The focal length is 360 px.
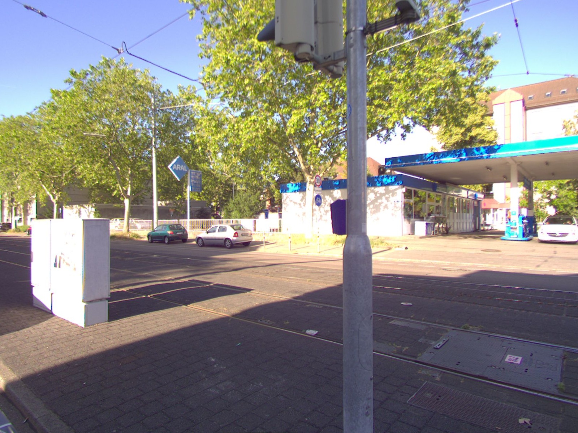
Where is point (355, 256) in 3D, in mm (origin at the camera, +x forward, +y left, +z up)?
(16228, -2914, -1731)

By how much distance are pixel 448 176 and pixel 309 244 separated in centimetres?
1406

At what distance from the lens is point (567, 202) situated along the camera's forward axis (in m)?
41.8

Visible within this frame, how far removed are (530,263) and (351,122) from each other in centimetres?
1389

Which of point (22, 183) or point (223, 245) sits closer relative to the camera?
point (223, 245)

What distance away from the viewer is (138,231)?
34928 millimetres

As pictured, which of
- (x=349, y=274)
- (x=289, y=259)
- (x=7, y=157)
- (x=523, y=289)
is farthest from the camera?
(x=7, y=157)

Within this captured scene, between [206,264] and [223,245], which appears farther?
[223,245]

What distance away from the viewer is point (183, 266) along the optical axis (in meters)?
10.9

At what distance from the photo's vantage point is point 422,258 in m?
14.9

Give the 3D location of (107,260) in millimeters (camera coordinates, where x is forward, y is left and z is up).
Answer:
(4683, 2448, -574)

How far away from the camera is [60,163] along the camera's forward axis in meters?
33.2

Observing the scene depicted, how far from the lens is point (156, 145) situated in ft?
106

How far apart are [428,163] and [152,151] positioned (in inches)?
1007

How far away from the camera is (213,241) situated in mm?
21860

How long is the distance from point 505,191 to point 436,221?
32889 millimetres

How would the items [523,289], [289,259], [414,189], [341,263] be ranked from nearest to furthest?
[523,289] < [341,263] < [289,259] < [414,189]

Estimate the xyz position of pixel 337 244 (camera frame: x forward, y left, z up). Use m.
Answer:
(19.92, -2.62, -1.51)

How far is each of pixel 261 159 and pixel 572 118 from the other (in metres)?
49.8

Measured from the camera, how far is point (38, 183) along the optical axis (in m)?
44.8

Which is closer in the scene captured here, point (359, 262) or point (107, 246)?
point (107, 246)

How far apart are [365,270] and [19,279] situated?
880cm

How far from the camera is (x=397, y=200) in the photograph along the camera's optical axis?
23498 millimetres
